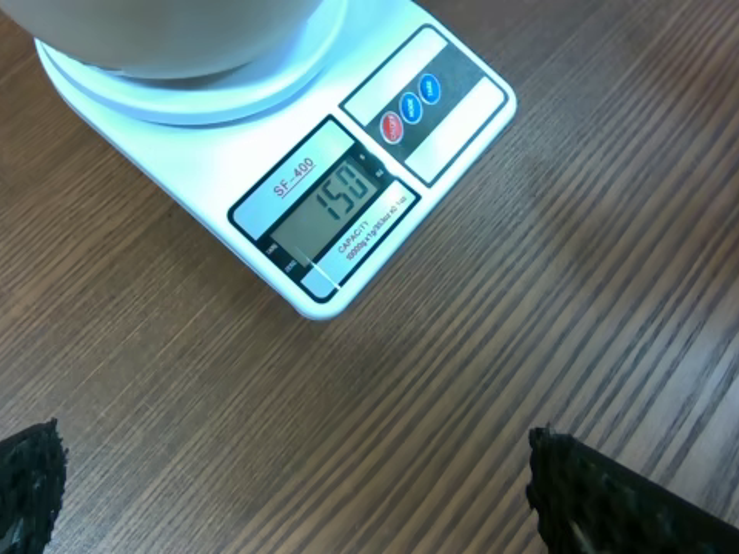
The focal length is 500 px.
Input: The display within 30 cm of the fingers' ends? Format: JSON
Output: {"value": true}
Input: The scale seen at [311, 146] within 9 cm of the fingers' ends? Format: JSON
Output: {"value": false}
